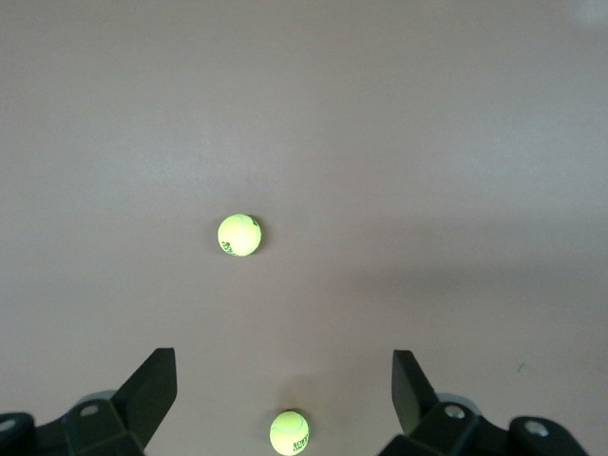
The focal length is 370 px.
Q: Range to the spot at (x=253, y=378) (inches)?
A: roughly 26.0 in
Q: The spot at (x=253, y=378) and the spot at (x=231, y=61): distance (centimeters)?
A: roughly 54.8 cm
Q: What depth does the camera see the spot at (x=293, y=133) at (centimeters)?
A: roughly 61.1 cm
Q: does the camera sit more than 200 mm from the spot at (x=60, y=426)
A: no
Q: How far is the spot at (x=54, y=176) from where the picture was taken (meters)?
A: roughly 0.624 m
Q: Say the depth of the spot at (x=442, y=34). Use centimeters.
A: roughly 59.0 cm
